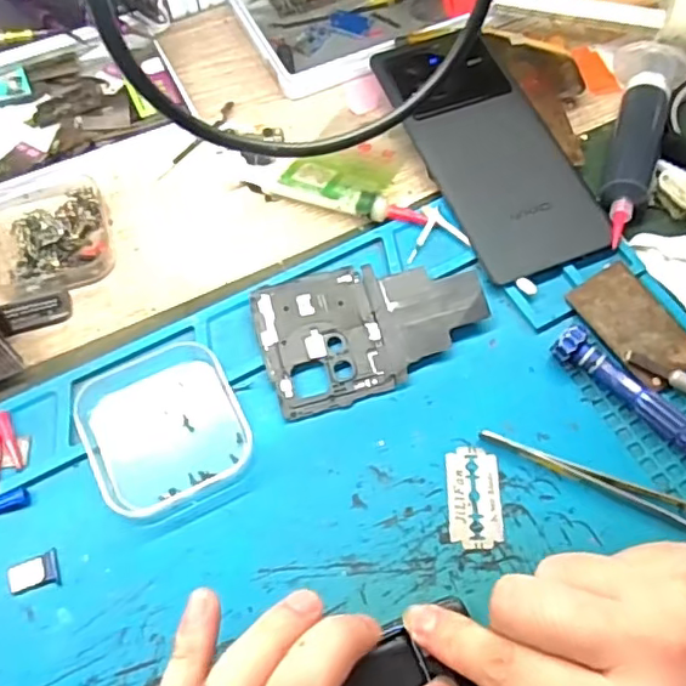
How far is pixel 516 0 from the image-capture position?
15.66 inches

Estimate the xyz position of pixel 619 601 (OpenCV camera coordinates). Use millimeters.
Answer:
(87, 81, 213)

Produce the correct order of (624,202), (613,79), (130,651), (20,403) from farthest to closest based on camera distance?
1. (613,79)
2. (624,202)
3. (20,403)
4. (130,651)

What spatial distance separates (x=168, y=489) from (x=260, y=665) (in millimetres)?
99

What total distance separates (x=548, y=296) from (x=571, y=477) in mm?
89

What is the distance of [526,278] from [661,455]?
3.99 inches

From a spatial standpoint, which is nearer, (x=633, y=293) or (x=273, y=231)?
(x=633, y=293)

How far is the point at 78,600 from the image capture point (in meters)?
0.275

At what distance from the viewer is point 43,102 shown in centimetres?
39.5

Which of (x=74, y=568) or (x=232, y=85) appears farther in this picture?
(x=232, y=85)

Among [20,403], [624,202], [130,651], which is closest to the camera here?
[130,651]

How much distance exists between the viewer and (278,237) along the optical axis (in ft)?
1.175

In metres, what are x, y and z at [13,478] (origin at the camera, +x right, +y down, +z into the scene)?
(-0.138, 0.057, 0.293)

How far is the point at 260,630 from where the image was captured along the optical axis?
22.2 centimetres

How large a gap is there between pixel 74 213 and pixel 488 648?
0.909 ft

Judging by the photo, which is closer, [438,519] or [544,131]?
[438,519]

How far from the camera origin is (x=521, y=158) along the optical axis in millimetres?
361

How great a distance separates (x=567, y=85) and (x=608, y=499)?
237mm

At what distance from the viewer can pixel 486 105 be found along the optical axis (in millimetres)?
374

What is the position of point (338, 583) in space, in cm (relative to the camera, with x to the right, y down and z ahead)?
(-0.2, 9.6, 27.5)

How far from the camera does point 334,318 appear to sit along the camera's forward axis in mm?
322

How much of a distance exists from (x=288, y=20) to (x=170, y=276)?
19.8cm

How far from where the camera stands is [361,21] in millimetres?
429
